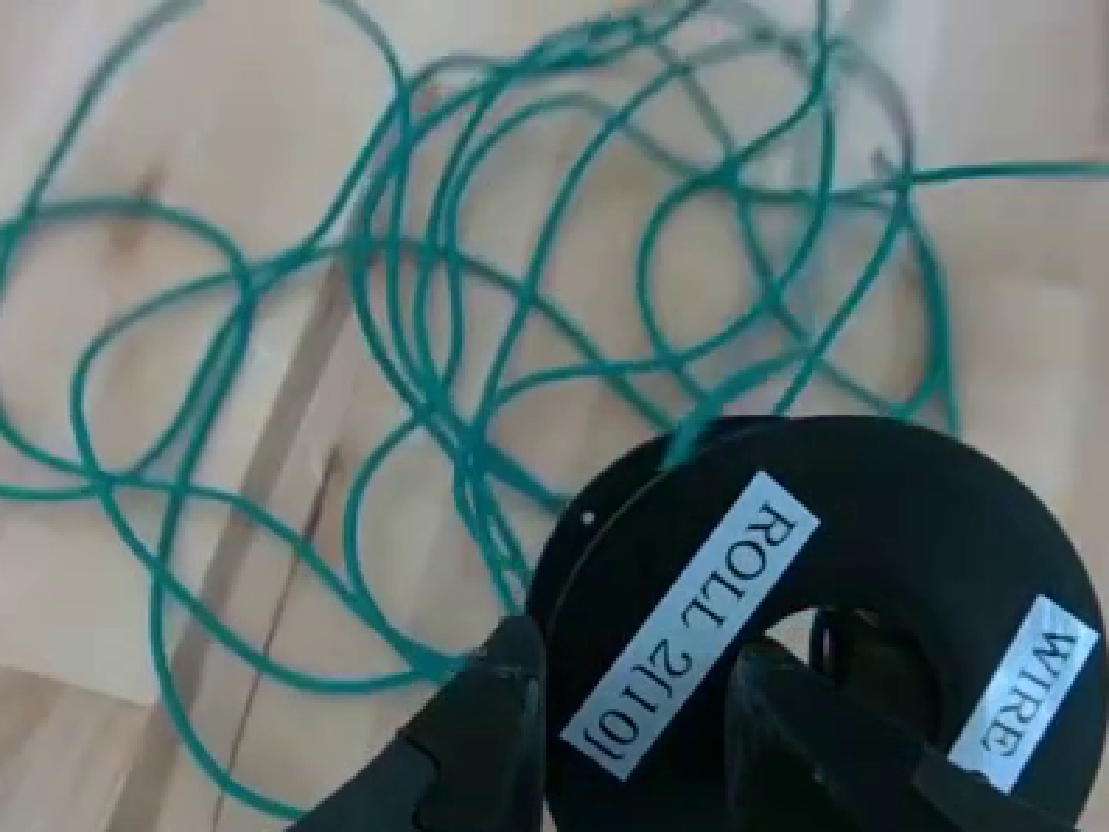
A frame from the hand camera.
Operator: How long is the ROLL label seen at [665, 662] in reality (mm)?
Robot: 37 mm
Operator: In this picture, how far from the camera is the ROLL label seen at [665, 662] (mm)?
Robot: 102 mm
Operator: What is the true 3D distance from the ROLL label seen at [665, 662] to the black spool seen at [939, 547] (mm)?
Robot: 36 mm
